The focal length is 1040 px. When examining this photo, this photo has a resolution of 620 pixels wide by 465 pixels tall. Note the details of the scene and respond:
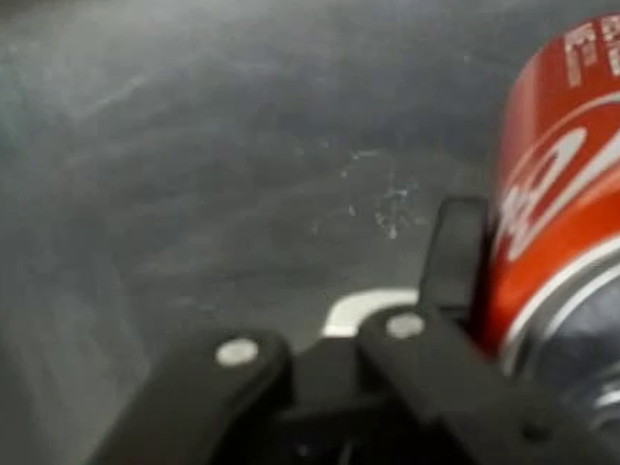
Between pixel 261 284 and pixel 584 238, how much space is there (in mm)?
356

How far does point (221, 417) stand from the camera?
0.366 ft

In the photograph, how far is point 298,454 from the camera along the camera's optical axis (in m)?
0.12

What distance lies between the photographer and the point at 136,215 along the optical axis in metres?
0.48

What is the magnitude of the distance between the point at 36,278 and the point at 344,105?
0.16 meters

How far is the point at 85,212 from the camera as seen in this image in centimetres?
48.0

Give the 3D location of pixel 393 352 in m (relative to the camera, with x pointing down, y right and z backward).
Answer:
(0.013, 0.009, -0.116)

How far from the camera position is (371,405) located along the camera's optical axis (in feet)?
0.39

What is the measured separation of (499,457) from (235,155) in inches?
14.67

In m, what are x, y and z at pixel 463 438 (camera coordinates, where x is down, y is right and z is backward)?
(0.019, 0.014, -0.096)

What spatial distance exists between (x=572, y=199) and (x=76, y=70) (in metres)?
0.35

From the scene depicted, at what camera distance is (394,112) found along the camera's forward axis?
43.5 cm

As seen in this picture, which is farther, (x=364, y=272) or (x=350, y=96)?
(x=364, y=272)

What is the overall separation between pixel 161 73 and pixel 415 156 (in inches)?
4.42

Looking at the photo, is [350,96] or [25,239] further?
[25,239]

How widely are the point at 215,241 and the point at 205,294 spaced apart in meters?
0.03

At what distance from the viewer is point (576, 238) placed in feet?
0.43

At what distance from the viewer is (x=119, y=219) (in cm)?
47.9

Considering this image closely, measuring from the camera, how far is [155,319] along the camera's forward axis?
1.625 ft

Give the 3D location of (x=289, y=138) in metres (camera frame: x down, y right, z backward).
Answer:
(-0.041, -0.008, -0.450)
